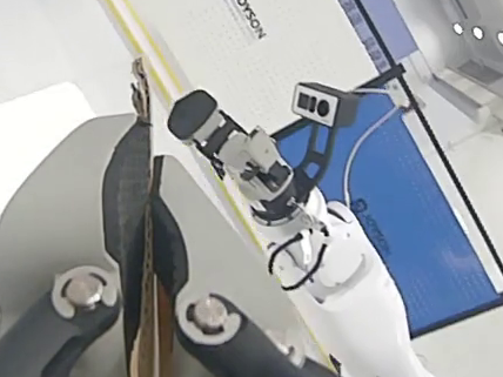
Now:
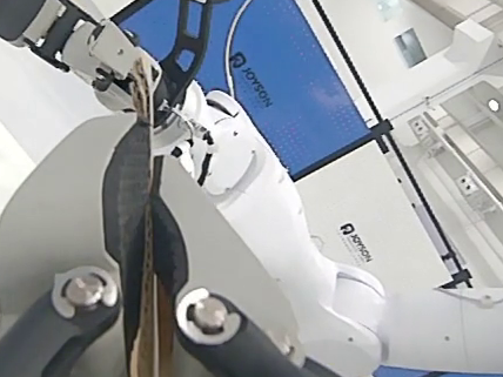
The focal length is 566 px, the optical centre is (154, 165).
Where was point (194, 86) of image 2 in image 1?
[316, 191]
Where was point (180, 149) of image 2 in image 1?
[302, 235]
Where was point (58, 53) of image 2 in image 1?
[216, 152]
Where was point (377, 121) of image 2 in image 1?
out of view
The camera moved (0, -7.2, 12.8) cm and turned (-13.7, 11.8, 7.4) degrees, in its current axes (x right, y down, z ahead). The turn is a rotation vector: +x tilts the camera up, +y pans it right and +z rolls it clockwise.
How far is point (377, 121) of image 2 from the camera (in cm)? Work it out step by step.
Match in image 1: out of view, so can't triangulate
Depth: about 327.1 cm
